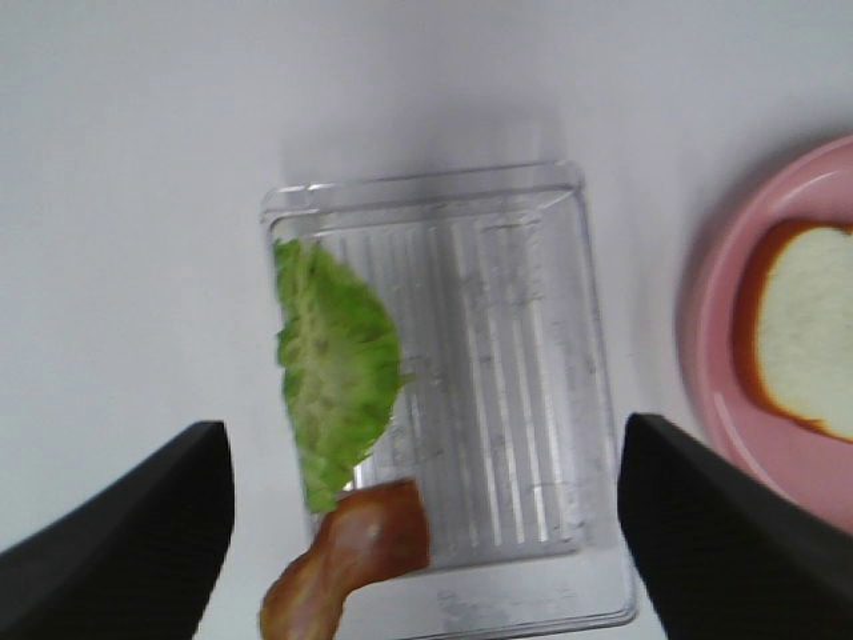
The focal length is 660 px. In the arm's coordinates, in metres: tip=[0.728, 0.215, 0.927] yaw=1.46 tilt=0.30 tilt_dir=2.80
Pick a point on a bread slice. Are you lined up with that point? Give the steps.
Bread slice: pixel (792, 336)
Going straight down, the gripper lands at: (386, 328)
Offset right in the image: about 0.183 m
Offset up in the image: about 0.002 m
Image right, in the arm's axes = (cos(yaw), sin(yaw)) = (cos(1.46), sin(1.46)) = (0.111, 0.994)
Image up, in the arm's axes = (-sin(yaw), cos(yaw)) = (-0.994, 0.111)
Move = offset right * image right + offset up * image up = 0.183 * (0.111, 0.994) + 0.002 * (-0.994, 0.111) = (0.018, 0.182) m
Goal = tip + move = (0.728, 0.215) + (0.018, 0.182) = (0.746, 0.397) m
Length of the move = sqrt(0.018^2 + 0.182^2) = 0.183 m
Lined up (within 0.02 m)? 0.183 >= 0.02, so no
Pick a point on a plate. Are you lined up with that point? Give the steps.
Plate: pixel (801, 463)
Going straight down, the gripper lands at: (386, 328)
Offset right in the image: about 0.204 m
Offset up in the image: about -0.063 m
Image right, in the arm's axes = (cos(yaw), sin(yaw)) = (cos(1.46), sin(1.46)) = (0.111, 0.994)
Image up, in the arm's axes = (-sin(yaw), cos(yaw)) = (-0.994, 0.111)
Move = offset right * image right + offset up * image up = 0.204 * (0.111, 0.994) + (-0.063) * (-0.994, 0.111) = (0.085, 0.196) m
Goal = tip + move = (0.728, 0.215) + (0.085, 0.196) = (0.813, 0.411) m
Length of the move = sqrt(0.085^2 + 0.196^2) = 0.214 m
Lined up (within 0.02 m)? 0.214 >= 0.02, so no
